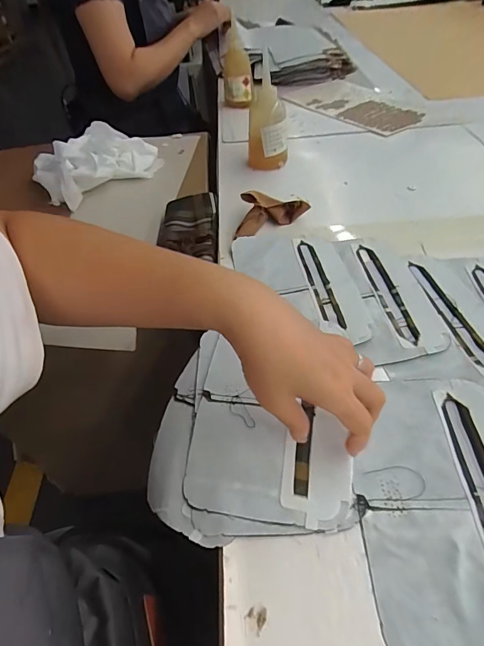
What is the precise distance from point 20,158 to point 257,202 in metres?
0.57

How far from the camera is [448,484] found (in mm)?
290

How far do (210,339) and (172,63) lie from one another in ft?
2.66

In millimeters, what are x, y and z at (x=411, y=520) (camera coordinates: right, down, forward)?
(122, 141, 278)

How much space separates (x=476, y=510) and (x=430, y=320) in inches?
7.23

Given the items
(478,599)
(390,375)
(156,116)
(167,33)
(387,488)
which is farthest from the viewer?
(156,116)

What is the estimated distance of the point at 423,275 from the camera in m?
0.44

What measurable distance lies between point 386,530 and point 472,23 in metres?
1.60

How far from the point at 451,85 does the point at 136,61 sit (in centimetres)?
111.0

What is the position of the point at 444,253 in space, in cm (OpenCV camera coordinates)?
(24.4, -8.4, 46.7)

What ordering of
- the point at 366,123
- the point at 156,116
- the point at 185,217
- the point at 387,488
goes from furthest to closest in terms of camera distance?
the point at 156,116, the point at 366,123, the point at 185,217, the point at 387,488

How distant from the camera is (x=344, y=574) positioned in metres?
0.26

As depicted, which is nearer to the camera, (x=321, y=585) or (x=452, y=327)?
(x=321, y=585)

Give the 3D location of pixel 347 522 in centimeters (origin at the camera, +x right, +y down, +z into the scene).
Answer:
(7.5, 14.3, 27.8)

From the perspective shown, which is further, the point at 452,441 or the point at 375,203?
the point at 375,203

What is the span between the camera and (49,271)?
264 millimetres

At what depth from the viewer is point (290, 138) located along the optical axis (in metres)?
0.69

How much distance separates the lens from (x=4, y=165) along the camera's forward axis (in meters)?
0.79

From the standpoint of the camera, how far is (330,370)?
255 mm

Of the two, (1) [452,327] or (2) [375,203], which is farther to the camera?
(2) [375,203]

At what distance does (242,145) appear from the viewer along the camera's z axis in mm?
683

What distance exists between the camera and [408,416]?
0.33 m

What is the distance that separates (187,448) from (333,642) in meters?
0.16
